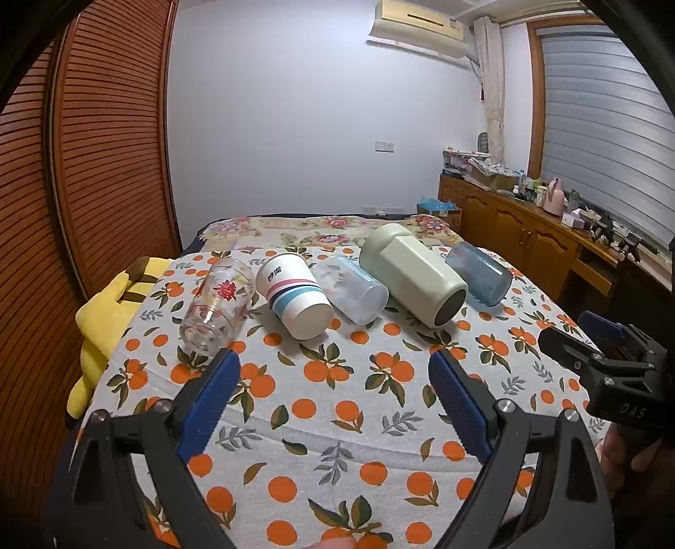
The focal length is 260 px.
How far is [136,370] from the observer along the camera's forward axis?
20.4cm

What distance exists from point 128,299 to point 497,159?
2.530 meters

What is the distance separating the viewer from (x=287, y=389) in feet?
0.715

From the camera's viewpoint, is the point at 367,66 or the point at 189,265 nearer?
the point at 189,265

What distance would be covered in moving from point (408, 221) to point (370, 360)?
4.471 feet

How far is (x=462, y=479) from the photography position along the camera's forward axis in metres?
0.140

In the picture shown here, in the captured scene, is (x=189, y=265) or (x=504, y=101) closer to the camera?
(x=189, y=265)

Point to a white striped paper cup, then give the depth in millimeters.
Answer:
(293,296), 257 millimeters

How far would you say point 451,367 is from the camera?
3.53 inches

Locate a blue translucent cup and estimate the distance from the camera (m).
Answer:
[479, 273], 0.336 m

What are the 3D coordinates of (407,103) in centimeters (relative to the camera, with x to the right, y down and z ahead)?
(62.6, -155.2, 181.7)

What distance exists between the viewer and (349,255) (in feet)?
1.506

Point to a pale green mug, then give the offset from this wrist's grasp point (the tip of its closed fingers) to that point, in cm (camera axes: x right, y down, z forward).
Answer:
[411, 279], offset (8.6, -3.7, 15.5)

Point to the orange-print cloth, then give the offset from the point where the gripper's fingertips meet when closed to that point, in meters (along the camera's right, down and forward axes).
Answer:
(338, 422), offset (0.002, 0.083, 0.061)

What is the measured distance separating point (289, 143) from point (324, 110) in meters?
0.396

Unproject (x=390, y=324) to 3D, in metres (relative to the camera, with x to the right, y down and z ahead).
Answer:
(0.066, 0.052, 0.304)

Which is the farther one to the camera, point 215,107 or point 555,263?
point 215,107

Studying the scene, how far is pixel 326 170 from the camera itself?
6.724 feet

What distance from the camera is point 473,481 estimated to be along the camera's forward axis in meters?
0.136

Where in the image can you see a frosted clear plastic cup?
[352, 289]

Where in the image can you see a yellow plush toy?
(106,321)

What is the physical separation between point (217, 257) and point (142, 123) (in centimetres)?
88.3

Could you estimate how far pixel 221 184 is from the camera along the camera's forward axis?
1937 millimetres
